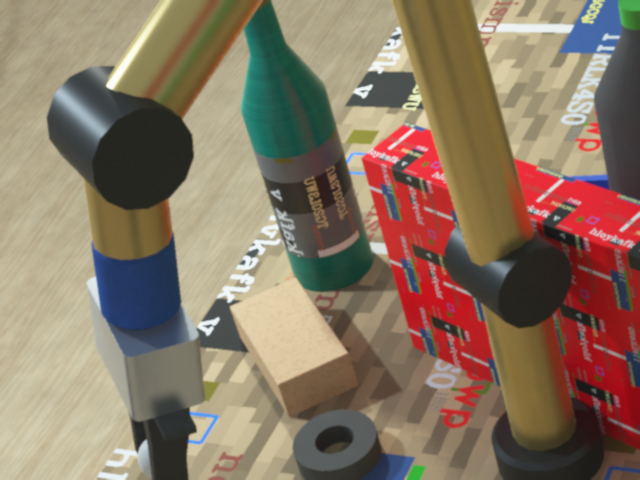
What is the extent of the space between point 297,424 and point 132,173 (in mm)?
511

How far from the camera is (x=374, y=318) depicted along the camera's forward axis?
1536 millimetres

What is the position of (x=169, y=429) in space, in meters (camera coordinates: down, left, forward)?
(0.115, 0.091, 1.061)

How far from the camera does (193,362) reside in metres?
1.06

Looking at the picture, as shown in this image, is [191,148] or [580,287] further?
[580,287]

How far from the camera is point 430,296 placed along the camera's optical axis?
1.42 m

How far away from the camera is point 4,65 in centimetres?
343.8

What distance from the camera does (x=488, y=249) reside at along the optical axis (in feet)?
3.92

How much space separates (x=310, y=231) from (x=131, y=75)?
0.57 m

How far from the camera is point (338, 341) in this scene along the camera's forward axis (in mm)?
1462

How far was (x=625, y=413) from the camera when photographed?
1.32 metres

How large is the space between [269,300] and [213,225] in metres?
1.30

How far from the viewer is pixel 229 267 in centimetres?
272.2

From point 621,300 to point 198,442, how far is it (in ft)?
1.34

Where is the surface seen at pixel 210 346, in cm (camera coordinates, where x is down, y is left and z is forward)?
(9.5, 9.8, 156.0)

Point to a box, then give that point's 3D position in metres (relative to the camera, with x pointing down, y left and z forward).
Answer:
(294, 347), at (0.090, 0.021, 1.470)

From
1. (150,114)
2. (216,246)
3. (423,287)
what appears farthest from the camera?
(216,246)

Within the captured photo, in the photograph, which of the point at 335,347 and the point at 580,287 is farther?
the point at 335,347
